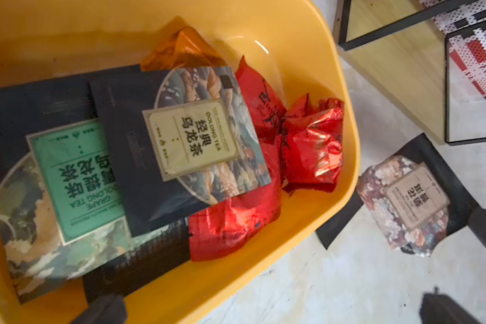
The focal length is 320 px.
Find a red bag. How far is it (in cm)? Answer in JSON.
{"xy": [226, 224], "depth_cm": 19.7}
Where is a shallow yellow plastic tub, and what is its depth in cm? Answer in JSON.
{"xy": [17, 25], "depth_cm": 15.7}
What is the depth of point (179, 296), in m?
0.168
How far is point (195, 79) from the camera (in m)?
0.198
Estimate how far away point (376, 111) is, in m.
0.416
